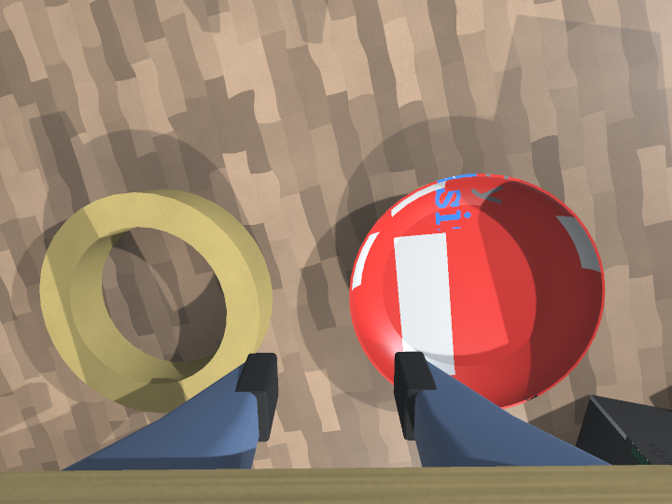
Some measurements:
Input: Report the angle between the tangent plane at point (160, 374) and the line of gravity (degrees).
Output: ~0°
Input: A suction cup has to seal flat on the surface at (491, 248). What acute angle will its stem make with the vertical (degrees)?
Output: ~0°
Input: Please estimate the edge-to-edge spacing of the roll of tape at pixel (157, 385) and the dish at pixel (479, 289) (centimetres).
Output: ~4.0cm
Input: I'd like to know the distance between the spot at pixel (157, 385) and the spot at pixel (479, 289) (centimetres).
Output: ~15.9cm
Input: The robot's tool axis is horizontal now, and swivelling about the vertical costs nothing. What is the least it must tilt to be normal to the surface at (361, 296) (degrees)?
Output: ~40°
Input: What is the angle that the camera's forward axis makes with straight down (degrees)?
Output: ~13°
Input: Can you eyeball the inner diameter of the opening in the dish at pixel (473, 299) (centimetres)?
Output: ~10.5cm
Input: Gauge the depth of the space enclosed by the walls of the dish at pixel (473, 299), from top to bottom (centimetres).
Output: ~1.7cm
